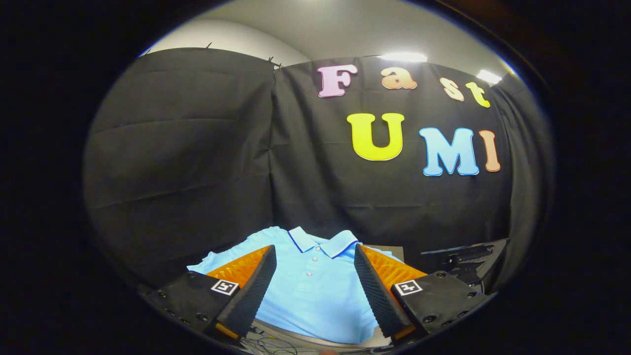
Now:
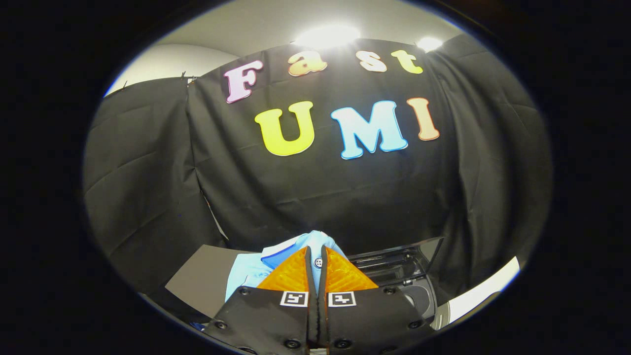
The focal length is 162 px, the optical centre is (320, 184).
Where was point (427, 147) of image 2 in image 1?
[490, 178]
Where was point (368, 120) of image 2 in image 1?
[450, 143]
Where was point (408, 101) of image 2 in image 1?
[480, 132]
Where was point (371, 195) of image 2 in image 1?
[439, 214]
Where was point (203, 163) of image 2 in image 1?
[280, 147]
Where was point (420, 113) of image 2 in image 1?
[488, 145]
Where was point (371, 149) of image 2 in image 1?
[450, 170]
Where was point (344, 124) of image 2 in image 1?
[430, 142]
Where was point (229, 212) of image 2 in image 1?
[292, 204]
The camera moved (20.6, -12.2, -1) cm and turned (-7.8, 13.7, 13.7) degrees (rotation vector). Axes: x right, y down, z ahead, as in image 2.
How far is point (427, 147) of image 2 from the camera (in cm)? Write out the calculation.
Same point in image 1: (490, 178)
Lens distortion: too large to triangulate
Depth: about 76.9 cm
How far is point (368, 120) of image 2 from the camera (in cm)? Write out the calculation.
Same point in image 1: (450, 143)
Lens distortion: too large to triangulate
Depth: about 74.3 cm
